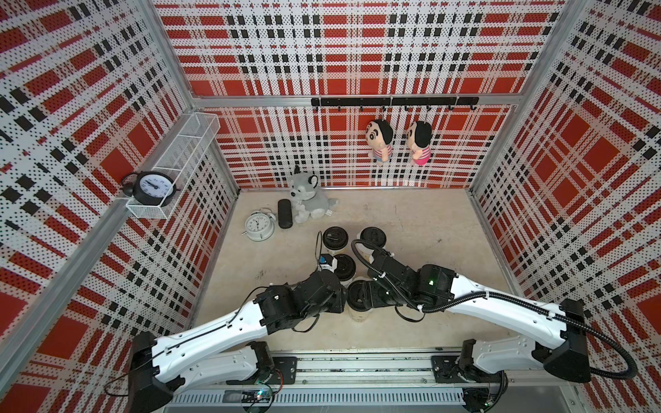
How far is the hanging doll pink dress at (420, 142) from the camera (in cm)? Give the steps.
Opposite edges: (420, 120), (420, 164)
True size ≈ 16.6 cm
Apparent size = 164 - 120 = 44 px
Focal length ≈ 250 px
Depth = focal length * true size / apparent size = 250 * 16.6 / 44 = 94.3 cm
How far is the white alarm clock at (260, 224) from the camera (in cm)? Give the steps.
Opposite edges: (246, 219), (274, 228)
True size ≈ 12.5 cm
Apparent size = sqrt((274 - 246)^2 + (228 - 219)^2) = 29 px
Depth = focal length * true size / apparent size = 250 * 12.5 / 29 = 107.8 cm
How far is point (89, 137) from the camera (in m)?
0.564
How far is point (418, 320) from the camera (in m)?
0.583
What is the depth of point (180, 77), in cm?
83.5
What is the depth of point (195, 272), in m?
0.953
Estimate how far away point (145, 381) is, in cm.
38.7
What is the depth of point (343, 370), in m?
0.760
